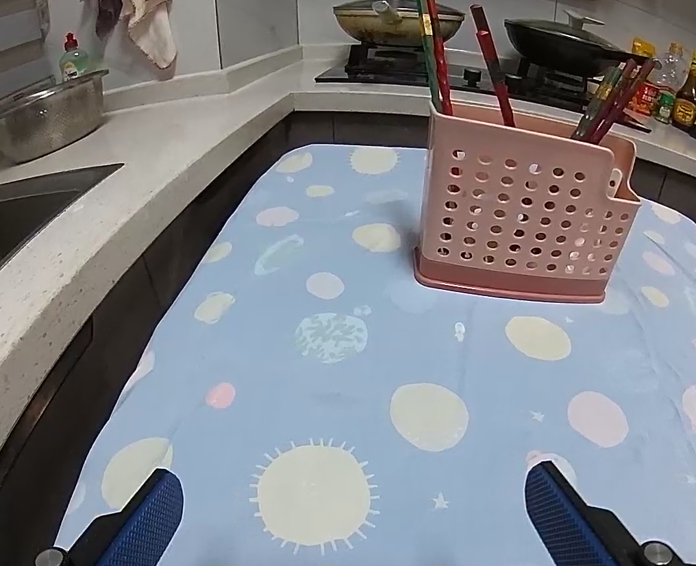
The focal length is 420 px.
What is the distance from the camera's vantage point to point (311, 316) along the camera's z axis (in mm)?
316

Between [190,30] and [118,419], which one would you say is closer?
[118,419]

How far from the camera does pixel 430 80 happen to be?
1.008 feet

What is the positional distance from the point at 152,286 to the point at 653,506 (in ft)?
1.567

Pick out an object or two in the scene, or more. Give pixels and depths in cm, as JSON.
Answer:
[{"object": "cloth-covered worktop", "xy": [418, 482], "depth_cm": 21.1}]

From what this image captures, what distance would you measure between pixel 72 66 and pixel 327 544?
100.6 centimetres

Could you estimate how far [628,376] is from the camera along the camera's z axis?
0.881 feet

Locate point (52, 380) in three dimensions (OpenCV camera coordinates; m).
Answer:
(-0.217, 0.063, 0.247)

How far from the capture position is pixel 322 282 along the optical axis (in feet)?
1.146

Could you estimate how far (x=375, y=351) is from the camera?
28.8cm

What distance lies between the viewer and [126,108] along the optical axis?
79.5 cm

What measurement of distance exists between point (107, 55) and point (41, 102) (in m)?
0.272

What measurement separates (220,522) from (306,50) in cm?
134.8

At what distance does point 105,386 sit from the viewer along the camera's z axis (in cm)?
30.4

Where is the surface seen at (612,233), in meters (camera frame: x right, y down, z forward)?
(0.220, -0.049, 0.303)

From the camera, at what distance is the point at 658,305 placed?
13.39 inches

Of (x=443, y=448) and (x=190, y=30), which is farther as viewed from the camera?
(x=190, y=30)

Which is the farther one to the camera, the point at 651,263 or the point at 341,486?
the point at 651,263
